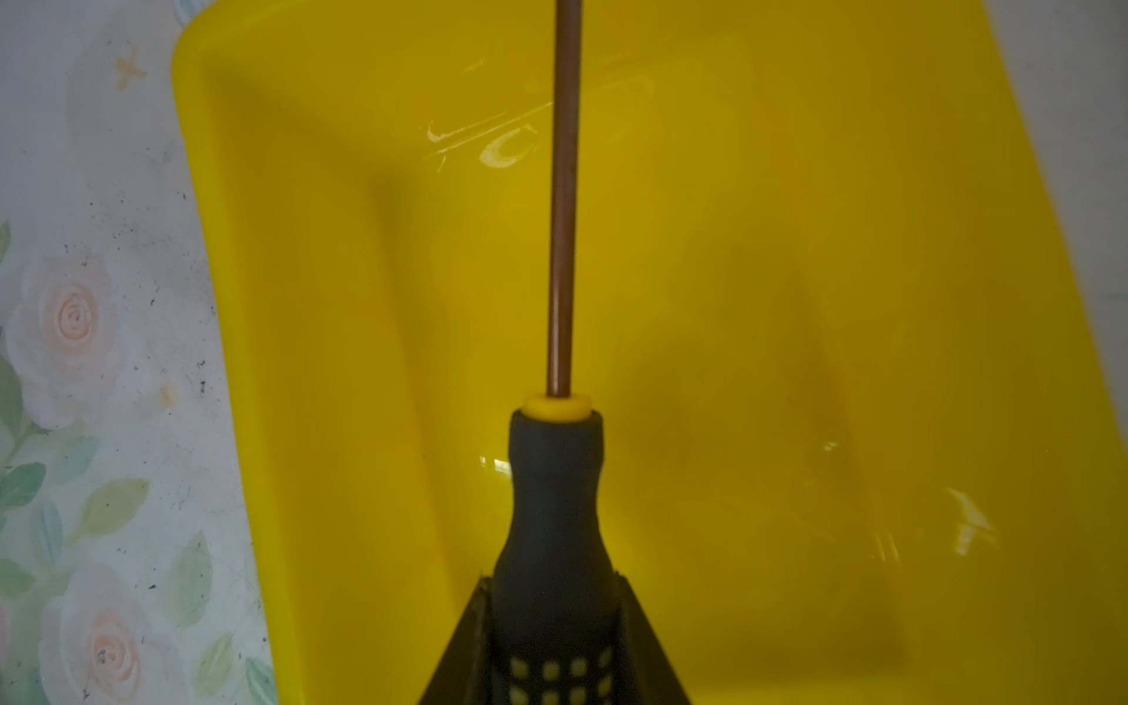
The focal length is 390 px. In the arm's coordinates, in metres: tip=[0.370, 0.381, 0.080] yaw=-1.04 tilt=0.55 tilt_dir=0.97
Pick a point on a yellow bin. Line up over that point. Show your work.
Yellow bin: pixel (863, 495)
Going straight down, the gripper lands at: (590, 508)
Error right in the image ≈ 0.094 m
Error up in the image ≈ 0.011 m
Image right, in the arm's axes = (cos(yaw), sin(yaw)) = (cos(-1.04), sin(-1.04)) = (0.506, -0.862)
Image up, in the arm's axes = (-sin(yaw), cos(yaw)) = (0.862, 0.506)
Move = error right × image right + error up × image up = 0.094 × (0.506, -0.862) + 0.011 × (0.862, 0.506) = (0.057, -0.075) m
Goal = tip + move = (0.370, 0.381) + (0.057, -0.075) = (0.427, 0.306) m
Length of the move = √(0.057² + (-0.075)²) = 0.094 m
Lined up before moving (within 0.02 m)? 0.094 ≥ 0.02, so no
